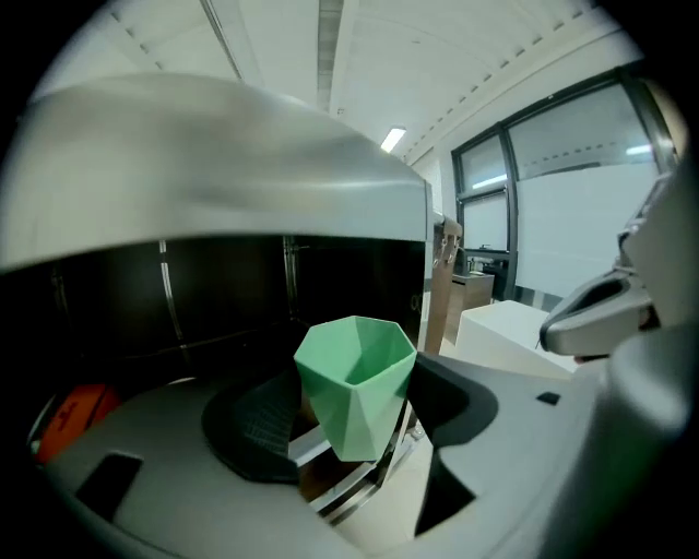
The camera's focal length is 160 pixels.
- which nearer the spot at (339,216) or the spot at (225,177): spot at (225,177)
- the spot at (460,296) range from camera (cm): 146.6
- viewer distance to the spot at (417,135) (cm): 215.0
